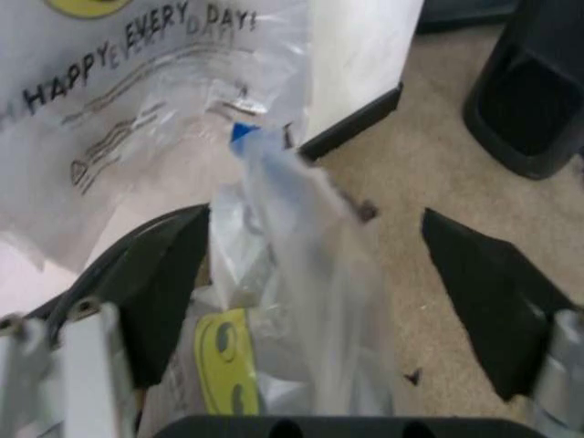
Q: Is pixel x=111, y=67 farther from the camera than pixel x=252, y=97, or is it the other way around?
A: Pixel x=252, y=97
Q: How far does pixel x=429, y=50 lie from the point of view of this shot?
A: 83.5cm
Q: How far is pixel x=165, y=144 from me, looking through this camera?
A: 33.0cm
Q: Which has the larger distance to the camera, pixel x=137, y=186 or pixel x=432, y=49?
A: Pixel x=432, y=49
